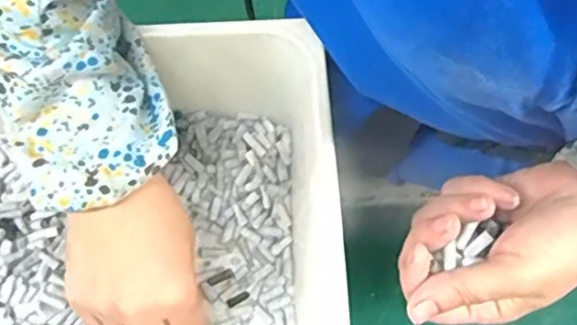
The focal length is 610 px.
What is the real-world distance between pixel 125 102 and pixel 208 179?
11.3 cm

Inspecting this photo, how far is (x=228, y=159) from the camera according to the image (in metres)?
0.432

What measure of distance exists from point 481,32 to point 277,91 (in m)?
0.226

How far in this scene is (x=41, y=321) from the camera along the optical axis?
1.320 ft

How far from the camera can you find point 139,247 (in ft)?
1.125

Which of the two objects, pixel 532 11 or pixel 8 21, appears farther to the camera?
pixel 8 21

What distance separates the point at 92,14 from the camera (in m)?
0.305

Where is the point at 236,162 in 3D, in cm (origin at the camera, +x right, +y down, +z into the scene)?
(-3.5, -0.2, 42.9)

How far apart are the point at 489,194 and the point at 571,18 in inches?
5.01

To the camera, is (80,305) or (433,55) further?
(80,305)

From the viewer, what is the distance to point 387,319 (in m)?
0.422

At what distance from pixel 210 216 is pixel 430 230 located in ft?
0.591

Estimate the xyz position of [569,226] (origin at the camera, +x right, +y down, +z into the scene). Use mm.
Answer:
(129, 28, 277)

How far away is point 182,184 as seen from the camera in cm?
42.8

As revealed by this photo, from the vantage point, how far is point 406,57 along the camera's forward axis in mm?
229

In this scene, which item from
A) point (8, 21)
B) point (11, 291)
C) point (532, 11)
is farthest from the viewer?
point (11, 291)

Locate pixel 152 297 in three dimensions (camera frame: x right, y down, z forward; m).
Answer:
(-0.072, 0.070, 0.342)

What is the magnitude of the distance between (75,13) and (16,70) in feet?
0.130

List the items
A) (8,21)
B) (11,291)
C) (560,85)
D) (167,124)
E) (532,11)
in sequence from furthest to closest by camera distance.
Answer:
1. (11,291)
2. (167,124)
3. (8,21)
4. (560,85)
5. (532,11)

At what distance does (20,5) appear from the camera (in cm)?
28.7

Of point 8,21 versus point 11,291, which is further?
point 11,291

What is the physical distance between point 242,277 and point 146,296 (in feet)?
0.304

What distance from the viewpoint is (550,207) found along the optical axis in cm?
28.9
